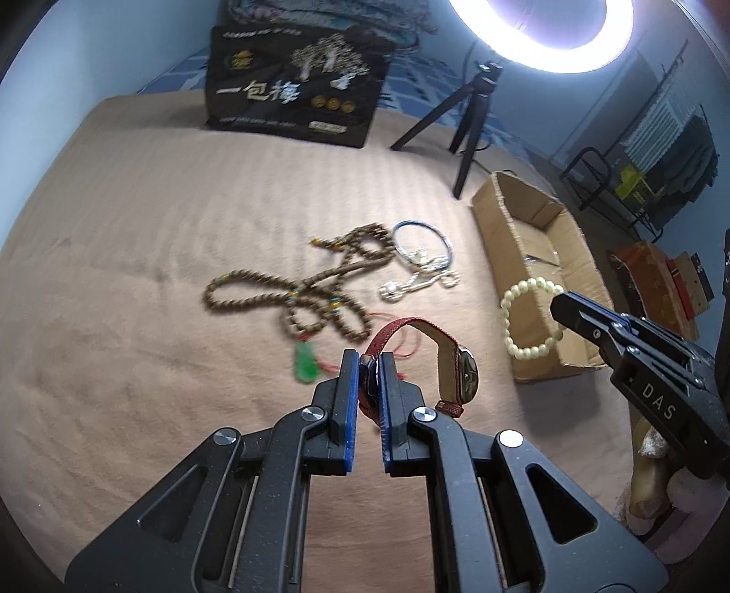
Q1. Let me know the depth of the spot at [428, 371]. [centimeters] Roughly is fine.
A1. 23 centimetres

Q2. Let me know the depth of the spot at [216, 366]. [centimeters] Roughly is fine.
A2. 18 centimetres

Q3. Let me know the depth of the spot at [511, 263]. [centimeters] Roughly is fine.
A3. 26 centimetres

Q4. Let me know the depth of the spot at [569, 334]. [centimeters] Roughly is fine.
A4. 29 centimetres

